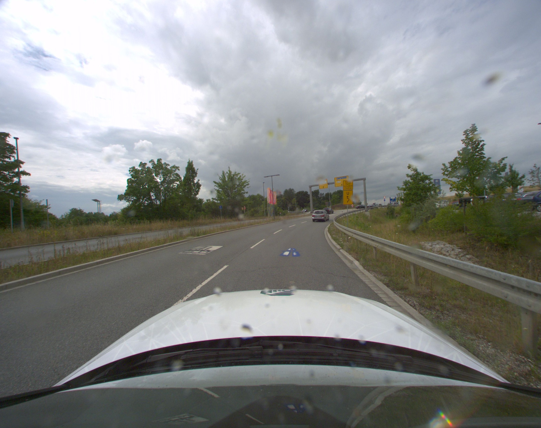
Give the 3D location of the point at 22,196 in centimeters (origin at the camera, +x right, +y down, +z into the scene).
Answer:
(-2366, -150, 1900)

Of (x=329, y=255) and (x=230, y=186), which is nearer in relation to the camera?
(x=329, y=255)

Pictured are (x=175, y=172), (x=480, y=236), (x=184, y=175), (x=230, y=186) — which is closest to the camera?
(x=480, y=236)

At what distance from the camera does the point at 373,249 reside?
6214mm

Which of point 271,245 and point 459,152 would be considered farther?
point 459,152

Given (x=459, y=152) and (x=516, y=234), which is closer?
(x=516, y=234)

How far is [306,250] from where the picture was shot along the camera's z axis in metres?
8.13

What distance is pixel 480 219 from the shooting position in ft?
28.8

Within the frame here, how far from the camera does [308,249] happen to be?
8540mm

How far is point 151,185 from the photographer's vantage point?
949 inches

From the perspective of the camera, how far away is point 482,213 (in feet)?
29.1

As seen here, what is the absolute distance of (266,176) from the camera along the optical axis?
31.2m

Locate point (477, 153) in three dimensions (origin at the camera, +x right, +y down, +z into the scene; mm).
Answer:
(9972, -2887, 9941)

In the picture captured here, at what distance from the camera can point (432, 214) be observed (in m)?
15.3

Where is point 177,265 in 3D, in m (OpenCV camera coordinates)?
(-2.86, 1.53, 6.00)

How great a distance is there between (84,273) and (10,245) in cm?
855

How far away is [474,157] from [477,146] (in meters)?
0.52

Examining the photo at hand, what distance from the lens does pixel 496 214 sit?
8013 millimetres

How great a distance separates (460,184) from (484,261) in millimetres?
3486

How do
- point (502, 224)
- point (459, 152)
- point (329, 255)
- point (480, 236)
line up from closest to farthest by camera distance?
point (329, 255) < point (502, 224) < point (480, 236) < point (459, 152)

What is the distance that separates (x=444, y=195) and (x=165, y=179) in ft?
94.3

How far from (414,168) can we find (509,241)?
40.6 feet

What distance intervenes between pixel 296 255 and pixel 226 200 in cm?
3254
